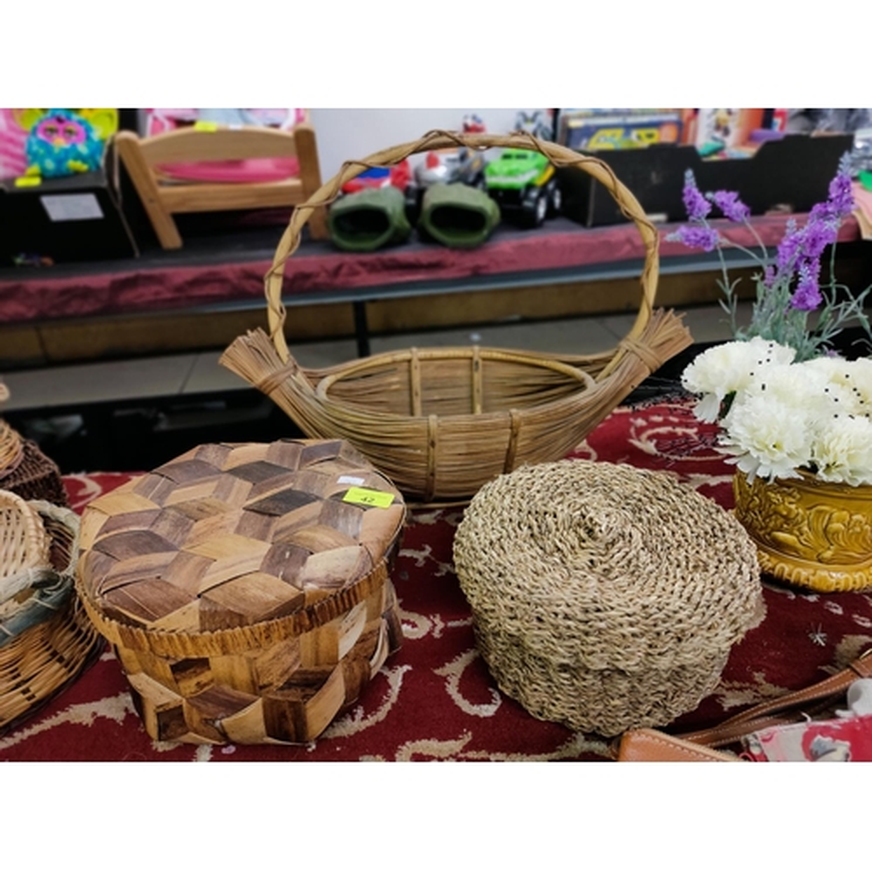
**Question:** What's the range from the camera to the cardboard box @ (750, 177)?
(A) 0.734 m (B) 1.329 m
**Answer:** (B)

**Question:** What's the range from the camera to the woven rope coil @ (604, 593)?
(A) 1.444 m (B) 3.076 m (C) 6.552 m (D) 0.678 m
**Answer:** (D)

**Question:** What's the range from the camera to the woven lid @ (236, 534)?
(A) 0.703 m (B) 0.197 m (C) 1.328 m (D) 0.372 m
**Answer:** (A)

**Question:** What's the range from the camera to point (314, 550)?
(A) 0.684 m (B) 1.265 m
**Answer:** (A)

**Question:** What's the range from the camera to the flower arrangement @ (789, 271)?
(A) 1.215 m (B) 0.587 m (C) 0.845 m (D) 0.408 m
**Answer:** (C)

